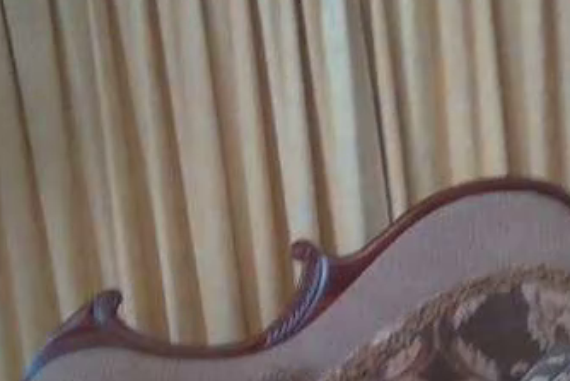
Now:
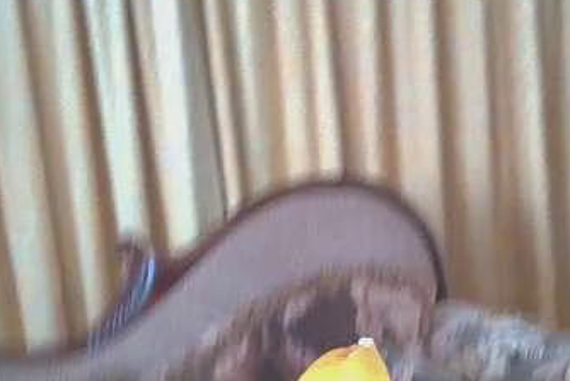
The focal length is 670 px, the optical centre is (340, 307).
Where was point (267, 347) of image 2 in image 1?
[438, 347]
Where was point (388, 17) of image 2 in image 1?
[554, 13]
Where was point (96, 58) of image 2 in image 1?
[270, 76]
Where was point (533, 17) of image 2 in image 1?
out of view
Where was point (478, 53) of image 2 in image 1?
out of view
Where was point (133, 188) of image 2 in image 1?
[304, 196]
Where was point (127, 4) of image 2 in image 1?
[298, 22]
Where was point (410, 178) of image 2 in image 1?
out of view
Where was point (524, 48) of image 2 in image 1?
out of view
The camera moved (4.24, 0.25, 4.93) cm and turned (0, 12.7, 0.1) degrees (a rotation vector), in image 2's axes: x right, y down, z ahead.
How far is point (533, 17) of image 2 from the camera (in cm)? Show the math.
Match in image 1: out of view, so can't triangulate
Depth ≈ 223.8 cm
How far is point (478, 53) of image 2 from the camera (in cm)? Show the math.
Match in image 1: out of view, so can't triangulate
Depth ≈ 225.0 cm
